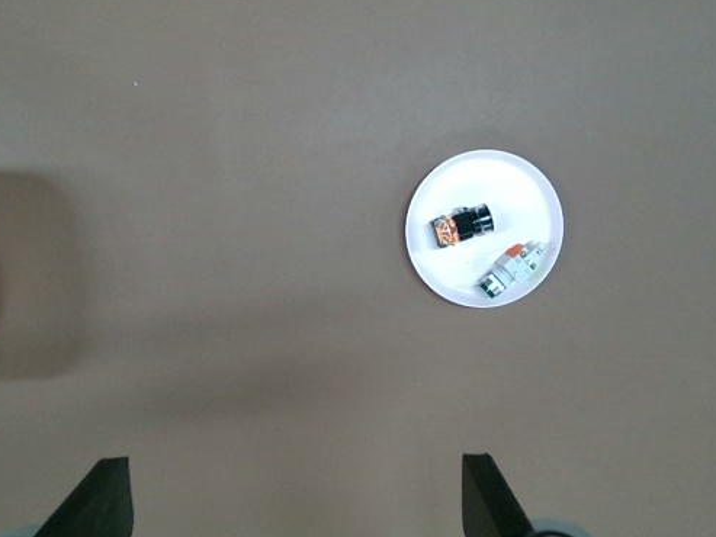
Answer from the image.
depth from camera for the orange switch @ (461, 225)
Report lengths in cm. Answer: Approximately 65.4 cm.
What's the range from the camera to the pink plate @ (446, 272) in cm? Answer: It's roughly 68.0 cm from the lens.
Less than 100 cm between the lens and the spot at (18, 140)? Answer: yes
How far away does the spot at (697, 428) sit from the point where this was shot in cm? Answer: Depth: 72.2 cm.
